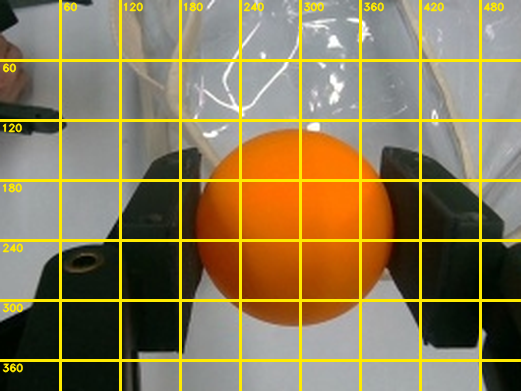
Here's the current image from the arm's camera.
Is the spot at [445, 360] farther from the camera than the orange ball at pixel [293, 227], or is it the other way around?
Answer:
The spot at [445, 360]
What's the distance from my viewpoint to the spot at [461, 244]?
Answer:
Around 76 mm
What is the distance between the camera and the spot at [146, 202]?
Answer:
Around 84 mm
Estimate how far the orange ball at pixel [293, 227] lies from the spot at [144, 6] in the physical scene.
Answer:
Around 191 mm
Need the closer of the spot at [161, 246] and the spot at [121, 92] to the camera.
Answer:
The spot at [161, 246]
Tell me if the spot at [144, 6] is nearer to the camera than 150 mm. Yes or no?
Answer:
No
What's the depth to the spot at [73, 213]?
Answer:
Around 355 mm
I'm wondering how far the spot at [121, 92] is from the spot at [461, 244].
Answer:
Around 358 mm
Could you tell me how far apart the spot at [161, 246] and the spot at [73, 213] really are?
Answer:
Around 308 mm
